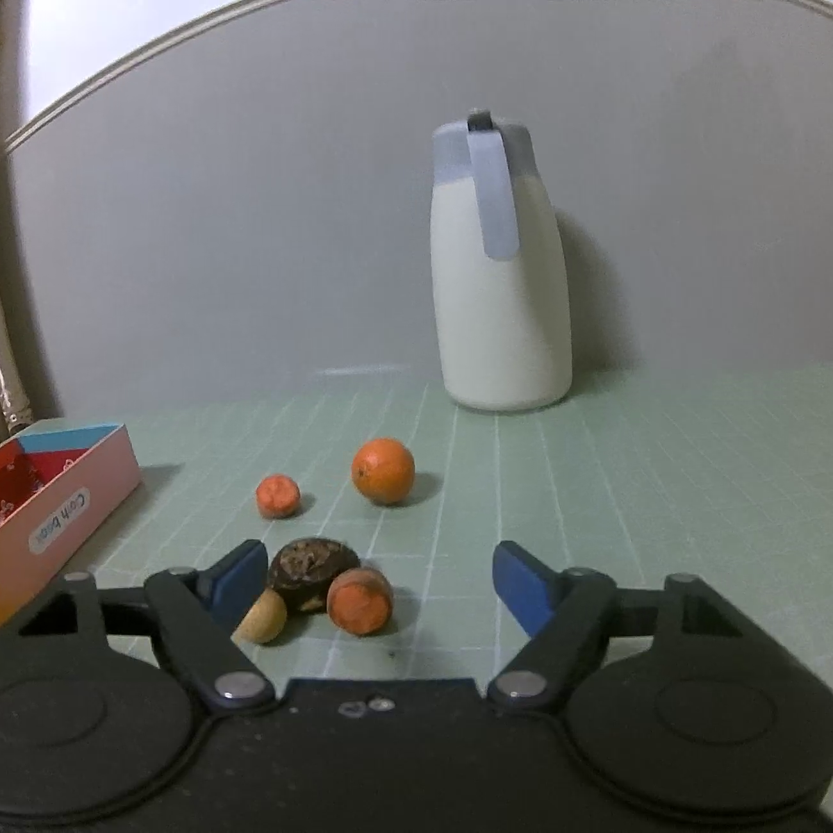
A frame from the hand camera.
The translation of the white thermos jug at pixel 495,244 that puts it where the box at pixel 36,498 is, in camera coordinates, is 32cm to the left, 18cm down and 7cm back.
depth from camera, the dark brown fruit at pixel 303,571 vs the white thermos jug: closer
For the dark brown fruit at pixel 303,571 to get to the box at pixel 36,498, it must be dragged across the image to the left.
Horizontal move in the image needed to bring the orange at pixel 381,466 to the box at pixel 36,498: left.
The way the white thermos jug must go, vertically in the frame, to land at the orange at pixel 381,466 is down.
